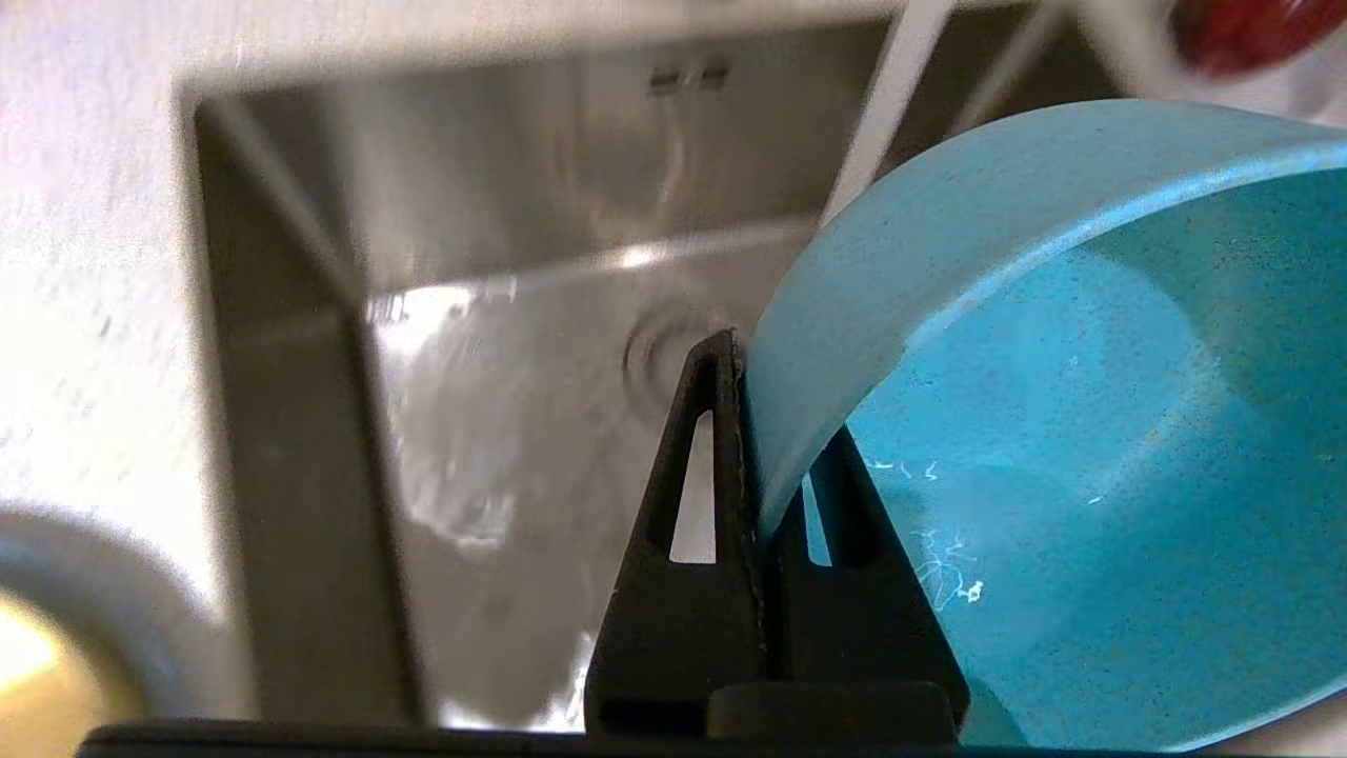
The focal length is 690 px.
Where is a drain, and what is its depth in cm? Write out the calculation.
Location: (676, 324)
Edge pixels: (628, 401), (701, 304)
Apparent span = √((701 − 628)² + (401 − 304)²) = 121 px
Actual span ≈ 9.5 cm
Distance from the camera = focal length × actual span / apparent span = 690 × 9.5 / 121 = 54.2 cm
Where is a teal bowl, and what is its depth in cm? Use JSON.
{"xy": [1064, 303], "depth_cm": 14.0}
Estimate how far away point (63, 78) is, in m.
0.309
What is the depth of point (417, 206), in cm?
42.7
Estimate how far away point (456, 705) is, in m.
0.409
